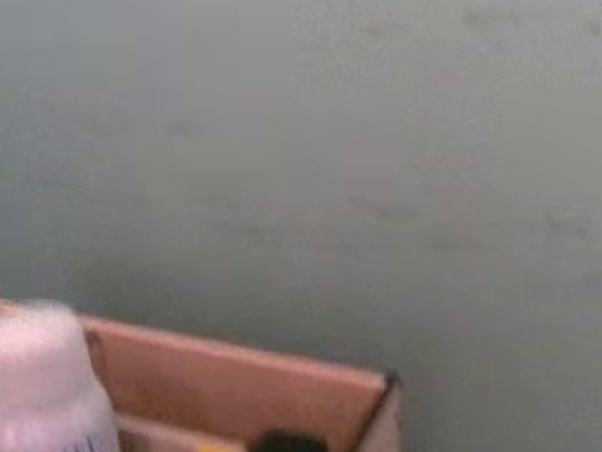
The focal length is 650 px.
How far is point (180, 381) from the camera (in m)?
0.332
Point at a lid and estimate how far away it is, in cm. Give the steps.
Position in the image: (28, 350)
Edges: (18, 310), (43, 400)
Size in pixels = √((43 - 18)² + (400 - 310)²) = 93 px
Physical size ≈ 3.3 cm
Distance from the camera = focal length · physical size / size in pixels = 650 · 3.3 / 93 = 23.1 cm
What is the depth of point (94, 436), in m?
0.238
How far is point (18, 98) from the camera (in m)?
0.411
